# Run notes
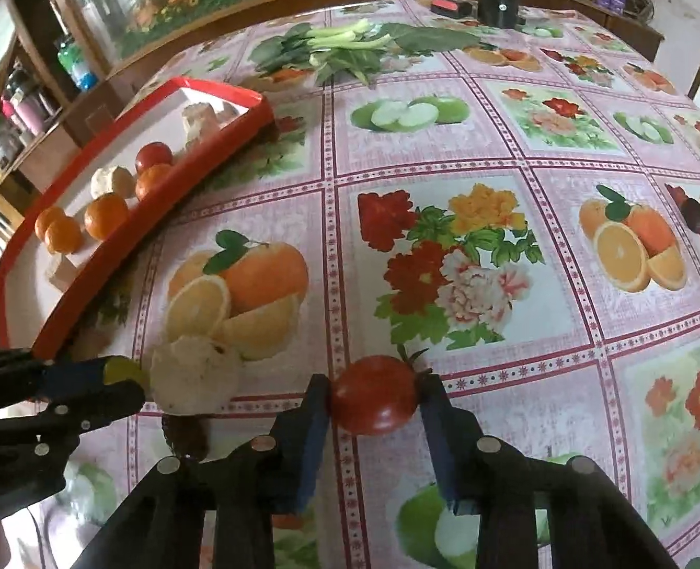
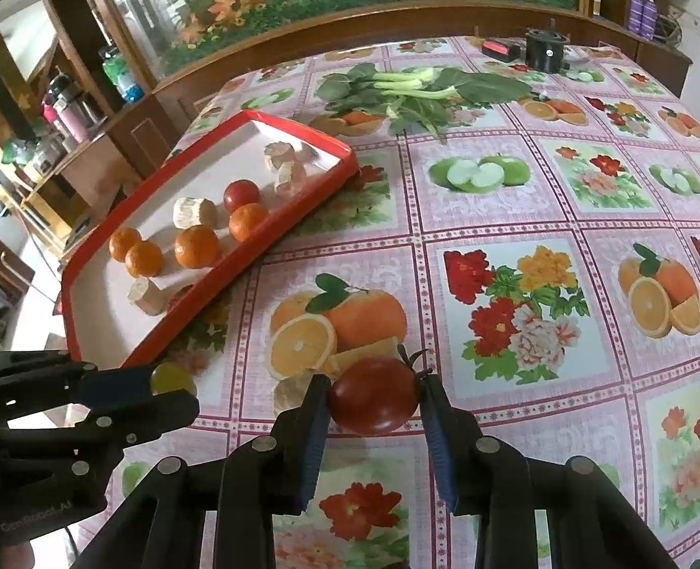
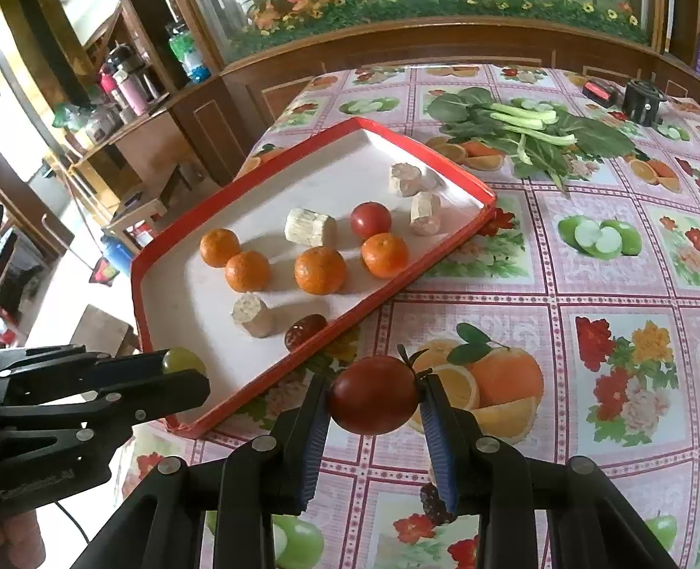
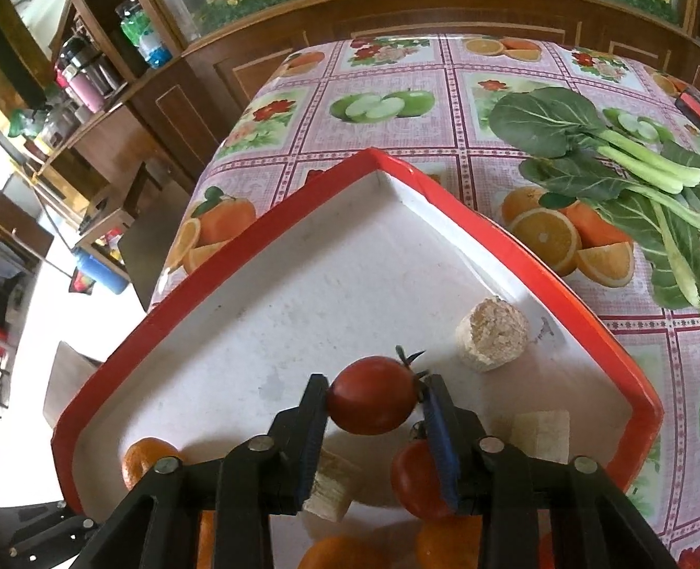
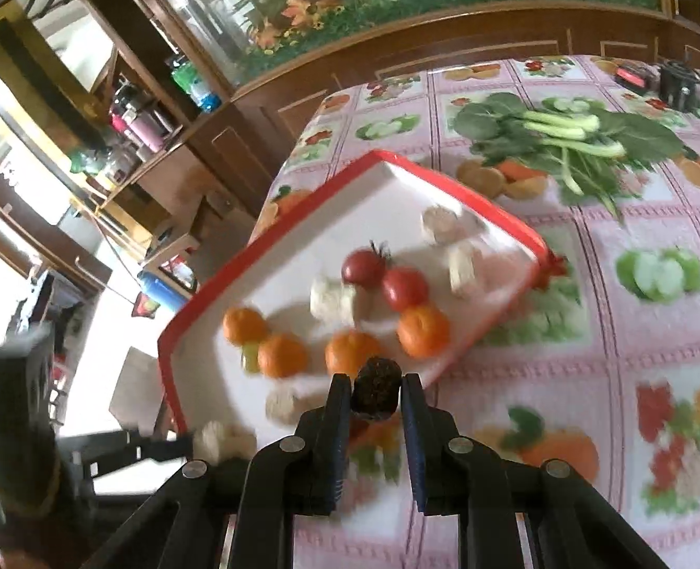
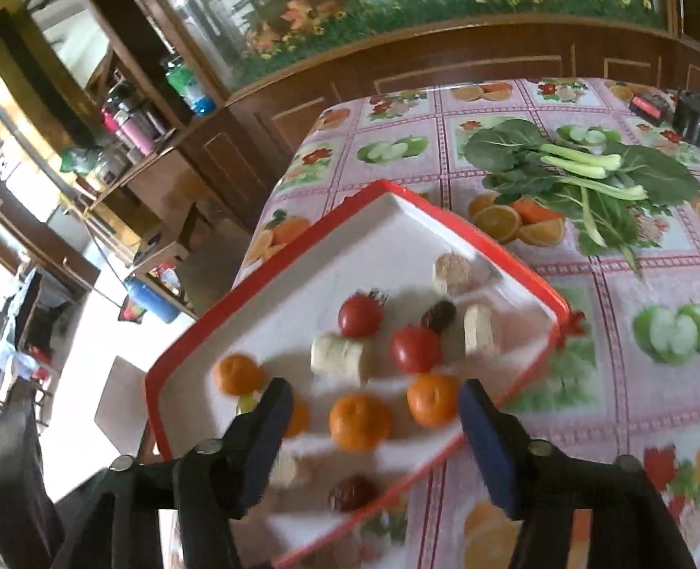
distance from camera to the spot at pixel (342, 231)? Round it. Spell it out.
eleven inches
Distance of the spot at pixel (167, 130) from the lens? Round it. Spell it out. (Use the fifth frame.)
forty-eight inches
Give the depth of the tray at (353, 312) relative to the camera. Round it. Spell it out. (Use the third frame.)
eight inches
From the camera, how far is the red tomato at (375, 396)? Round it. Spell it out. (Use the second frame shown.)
four inches
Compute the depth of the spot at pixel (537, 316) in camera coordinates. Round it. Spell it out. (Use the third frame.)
eight inches
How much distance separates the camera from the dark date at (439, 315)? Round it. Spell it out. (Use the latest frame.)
eight inches
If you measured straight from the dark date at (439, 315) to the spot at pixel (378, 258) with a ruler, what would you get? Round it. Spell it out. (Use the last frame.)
three inches
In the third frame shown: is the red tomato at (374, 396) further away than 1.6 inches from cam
yep
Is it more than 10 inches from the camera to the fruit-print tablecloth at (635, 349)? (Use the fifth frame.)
nope
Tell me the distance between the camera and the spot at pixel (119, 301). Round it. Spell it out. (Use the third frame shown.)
sixty inches
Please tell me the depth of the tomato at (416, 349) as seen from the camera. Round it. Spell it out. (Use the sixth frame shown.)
seven inches
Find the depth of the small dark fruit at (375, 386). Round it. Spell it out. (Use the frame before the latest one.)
five inches
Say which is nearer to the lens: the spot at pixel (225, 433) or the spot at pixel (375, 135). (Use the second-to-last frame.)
the spot at pixel (225, 433)
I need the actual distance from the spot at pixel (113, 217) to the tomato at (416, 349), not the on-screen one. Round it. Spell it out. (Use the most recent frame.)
seventy-eight inches
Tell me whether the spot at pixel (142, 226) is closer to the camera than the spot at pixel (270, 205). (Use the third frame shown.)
nope
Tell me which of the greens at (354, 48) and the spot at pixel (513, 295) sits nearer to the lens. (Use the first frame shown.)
the spot at pixel (513, 295)
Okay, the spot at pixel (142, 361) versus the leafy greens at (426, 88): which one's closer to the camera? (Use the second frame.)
the spot at pixel (142, 361)
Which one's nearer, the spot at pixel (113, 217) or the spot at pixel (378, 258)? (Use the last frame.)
the spot at pixel (378, 258)
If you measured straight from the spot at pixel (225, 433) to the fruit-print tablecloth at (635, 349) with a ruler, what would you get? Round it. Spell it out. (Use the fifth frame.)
ten inches
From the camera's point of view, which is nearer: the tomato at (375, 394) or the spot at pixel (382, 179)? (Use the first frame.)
the tomato at (375, 394)
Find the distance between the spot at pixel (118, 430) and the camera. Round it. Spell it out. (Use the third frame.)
three inches
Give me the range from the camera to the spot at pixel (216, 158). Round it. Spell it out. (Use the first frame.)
eight inches
